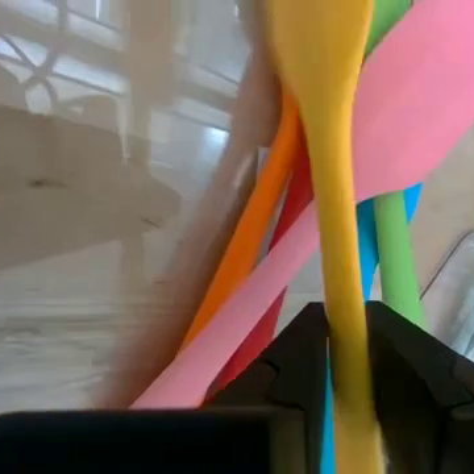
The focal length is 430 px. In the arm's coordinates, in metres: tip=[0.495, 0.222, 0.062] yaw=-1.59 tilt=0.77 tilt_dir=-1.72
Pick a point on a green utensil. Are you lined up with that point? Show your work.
Green utensil: pixel (395, 269)
Going straight down, the gripper lands at: (273, 277)
Offset right in the picture ≈ 0.028 m
Offset up in the picture ≈ 0.003 m
Picture right, in the arm's axes = (cos(yaw), sin(yaw)) = (cos(-1.59), sin(-1.59)) = (-0.019, -1.000)
Picture up, in the arm's axes = (-sin(yaw), cos(yaw)) = (1.000, -0.019)
Move = offset right × picture right + offset up × picture up = 0.028 × (-0.019, -1.000) + 0.003 × (1.000, -0.019) = (0.002, -0.028) m
New position = tip + move = (0.495, 0.222) + (0.002, -0.028) = (0.497, 0.194) m
Length of the move = √(0.002² + (-0.028)²) = 0.028 m
Lined up (within 0.02 m)? 0.028 ≥ 0.02, so no
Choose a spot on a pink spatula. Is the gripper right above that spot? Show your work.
Pink spatula: pixel (406, 119)
Going straight down, the gripper lands at: (273, 277)
Offset right in the picture ≈ 0.034 m
Offset up in the picture ≈ 0.045 m
Picture right, in the arm's axes = (cos(yaw), sin(yaw)) = (cos(-1.59), sin(-1.59)) = (-0.019, -1.000)
Picture up, in the arm's axes = (-sin(yaw), cos(yaw)) = (1.000, -0.019)
Move = offset right × picture right + offset up × picture up = 0.034 × (-0.019, -1.000) + 0.045 × (1.000, -0.019) = (0.044, -0.035) m
New position = tip + move = (0.495, 0.222) + (0.044, -0.035) = (0.539, 0.187) m
Length of the move = √(0.044² + (-0.035)²) = 0.056 m
Lined up (within 0.02 m)? 0.056 ≥ 0.02, so no
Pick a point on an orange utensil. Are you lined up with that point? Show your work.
Orange utensil: pixel (253, 250)
Going straight down, the gripper lands at: (273, 277)
Offset right in the picture ≈ 0.000 m
Offset up in the picture ≈ 0.006 m
Picture right, in the arm's axes = (cos(yaw), sin(yaw)) = (cos(-1.59), sin(-1.59)) = (-0.019, -1.000)
Picture up, in the arm's axes = (-sin(yaw), cos(yaw)) = (1.000, -0.019)
Move = offset right × picture right + offset up × picture up = 0.000 × (-0.019, -1.000) + 0.006 × (1.000, -0.019) = (0.006, 0.000) m
New position = tip + move = (0.495, 0.222) + (0.006, 0.000) = (0.501, 0.222) m
Length of the move = √(0.006² + 0.000²) = 0.006 m
Lined up (within 0.02 m)? 0.006 < 0.02, so yes
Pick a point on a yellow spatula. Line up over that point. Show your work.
Yellow spatula: pixel (331, 198)
Going straight down, the gripper lands at: (273, 277)
Offset right in the picture ≈ -0.004 m
Offset up in the picture ≈ 0.033 m
Picture right, in the arm's axes = (cos(yaw), sin(yaw)) = (cos(-1.59), sin(-1.59)) = (-0.019, -1.000)
Picture up, in the arm's axes = (-sin(yaw), cos(yaw)) = (1.000, -0.019)
Move = offset right × picture right + offset up × picture up = -0.004 × (-0.019, -1.000) + 0.033 × (1.000, -0.019) = (0.033, 0.003) m
New position = tip + move = (0.495, 0.222) + (0.033, 0.003) = (0.528, 0.225) m
Length of the move = √(0.033² + 0.003²) = 0.033 m
Already lined up (within 0.02 m)? 0.033 ≥ 0.02, so no
